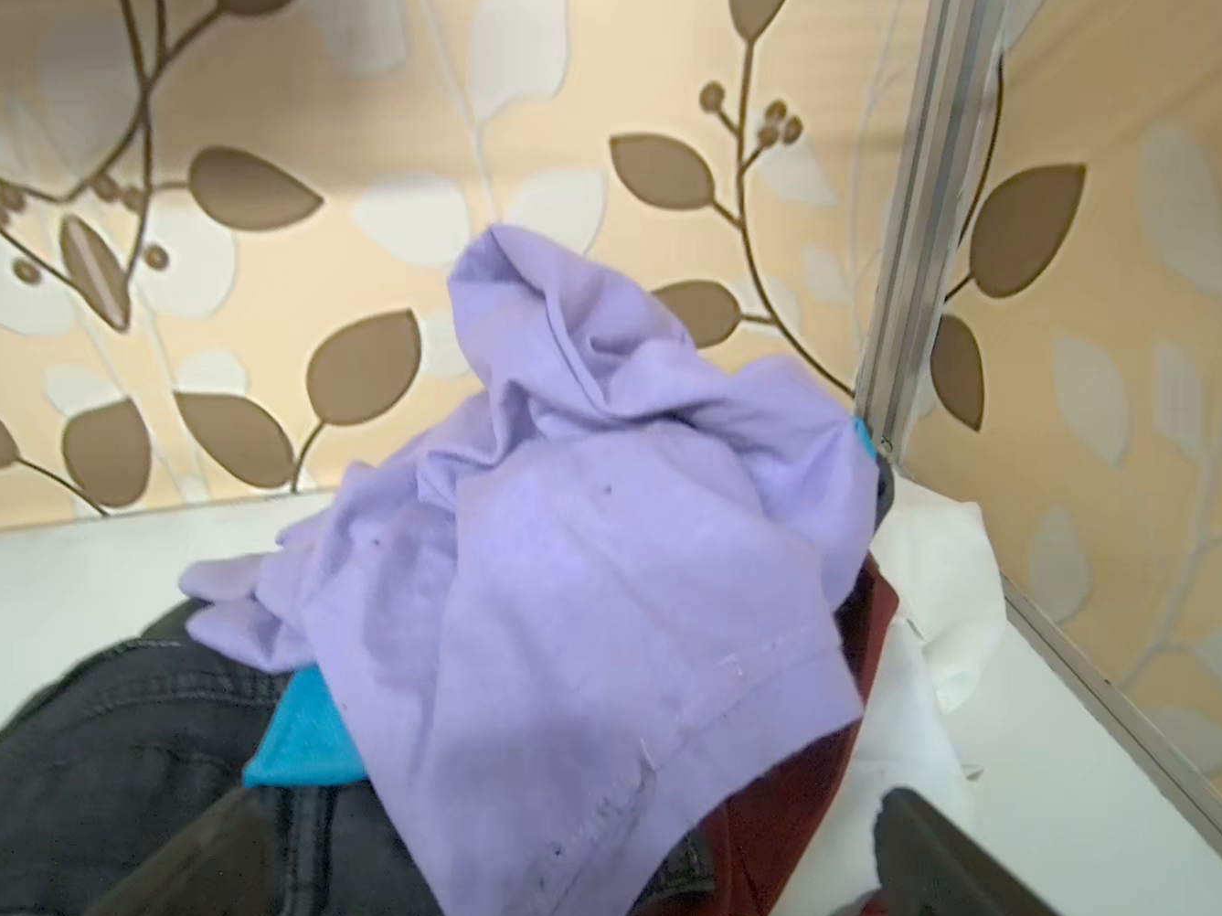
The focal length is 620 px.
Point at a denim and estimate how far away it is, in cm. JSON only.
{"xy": [128, 745], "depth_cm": 20.0}
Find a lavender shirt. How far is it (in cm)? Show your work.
Position in the image: (555, 596)
Endpoints: (376, 790), (782, 355)
Size in the image = √((782 - 376)² + (790 - 355)²) = 595 px
Physical size ≈ 17.5 cm
Depth = focal length · physical size / size in the image = 620 · 17.5 / 595 = 18.2 cm
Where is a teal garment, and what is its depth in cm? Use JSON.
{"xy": [305, 752], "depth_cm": 21.1}
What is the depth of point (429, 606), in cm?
20.2
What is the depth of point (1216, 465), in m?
0.293
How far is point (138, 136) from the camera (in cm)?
39.8
